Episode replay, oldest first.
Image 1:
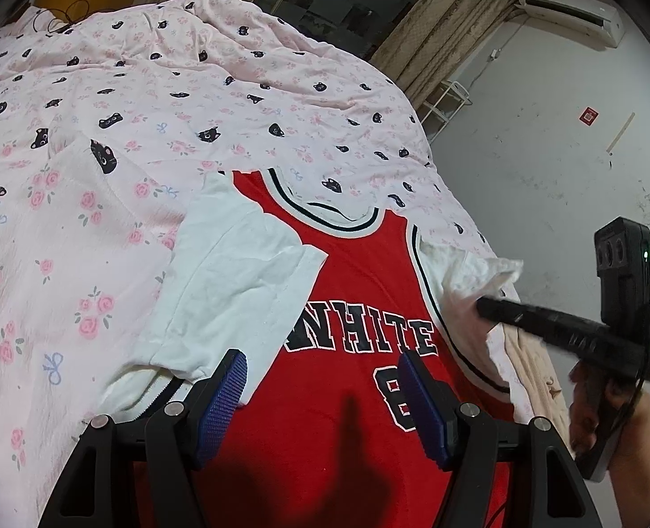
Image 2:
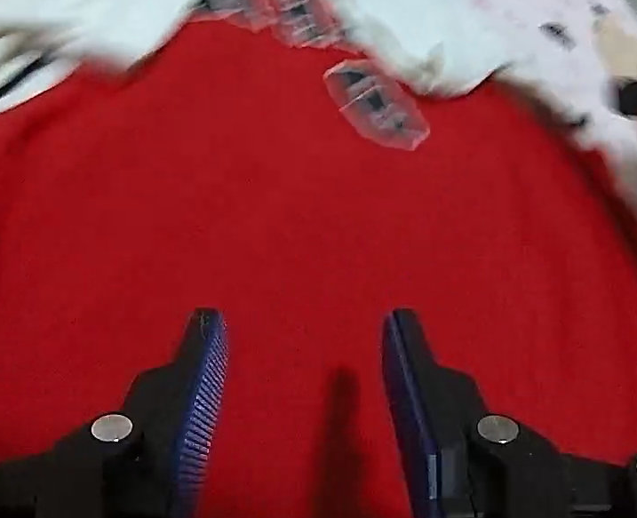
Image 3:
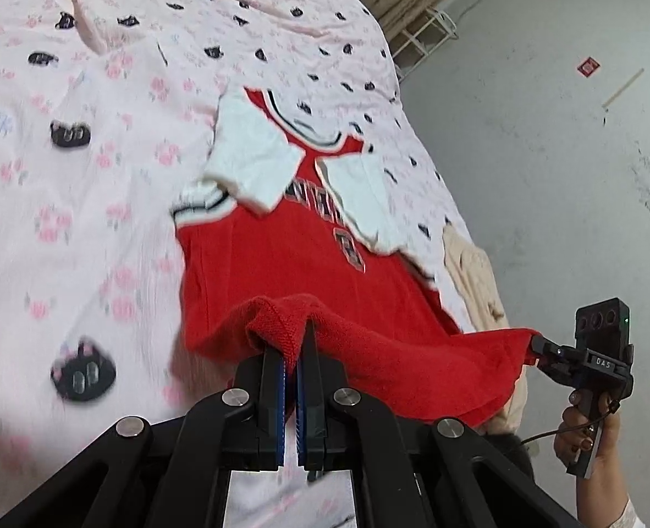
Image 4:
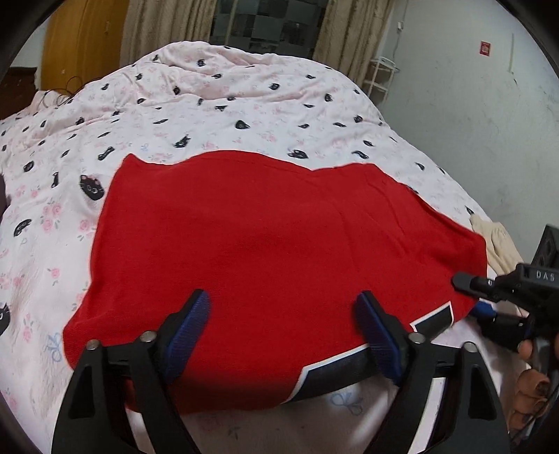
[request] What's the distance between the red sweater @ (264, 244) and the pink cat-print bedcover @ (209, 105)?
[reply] Best guess: 462 mm.
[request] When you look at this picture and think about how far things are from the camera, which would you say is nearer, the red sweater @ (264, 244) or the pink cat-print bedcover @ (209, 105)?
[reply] The red sweater is nearer.
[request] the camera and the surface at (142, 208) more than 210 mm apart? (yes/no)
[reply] no
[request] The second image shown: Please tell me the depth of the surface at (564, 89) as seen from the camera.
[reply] It's roughly 337 mm from the lens.
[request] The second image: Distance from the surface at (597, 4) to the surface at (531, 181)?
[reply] Just about 377 mm.
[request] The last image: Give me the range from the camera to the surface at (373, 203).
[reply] It's about 202 mm away.
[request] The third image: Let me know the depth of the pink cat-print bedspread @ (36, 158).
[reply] 141 mm, roughly.
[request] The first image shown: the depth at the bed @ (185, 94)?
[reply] Its depth is about 327 mm.
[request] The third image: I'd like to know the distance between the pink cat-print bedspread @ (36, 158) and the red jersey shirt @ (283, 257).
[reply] I'd say 193 mm.
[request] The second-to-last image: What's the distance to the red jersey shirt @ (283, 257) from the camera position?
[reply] 261 mm from the camera.
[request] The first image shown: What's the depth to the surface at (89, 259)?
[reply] It's roughly 114 mm from the lens.
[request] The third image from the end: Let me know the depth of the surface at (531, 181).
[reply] That's 244 mm.
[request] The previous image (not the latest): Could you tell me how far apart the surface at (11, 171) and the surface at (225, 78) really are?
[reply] Around 294 mm.
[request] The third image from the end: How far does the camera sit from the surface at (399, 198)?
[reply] About 198 mm.
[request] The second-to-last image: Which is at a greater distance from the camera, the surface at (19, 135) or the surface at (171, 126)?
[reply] That's the surface at (171, 126).
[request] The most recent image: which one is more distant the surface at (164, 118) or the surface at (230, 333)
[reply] The surface at (164, 118), it's more distant.
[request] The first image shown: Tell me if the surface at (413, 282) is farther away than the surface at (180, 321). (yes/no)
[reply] yes
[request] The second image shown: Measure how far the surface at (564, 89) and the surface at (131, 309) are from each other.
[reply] The distance is about 324 mm.
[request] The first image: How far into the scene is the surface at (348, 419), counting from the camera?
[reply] Roughly 134 mm.
